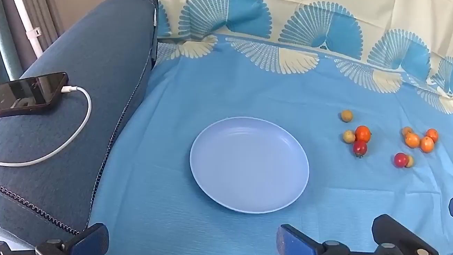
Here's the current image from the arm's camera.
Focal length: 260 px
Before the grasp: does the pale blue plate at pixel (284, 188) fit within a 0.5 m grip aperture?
yes
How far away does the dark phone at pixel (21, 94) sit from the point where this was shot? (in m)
0.306 m
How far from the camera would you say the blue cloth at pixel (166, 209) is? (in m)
0.377 m
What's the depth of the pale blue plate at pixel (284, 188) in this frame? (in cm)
39.0 cm
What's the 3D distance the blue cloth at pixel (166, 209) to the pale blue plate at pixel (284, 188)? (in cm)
18.7 cm
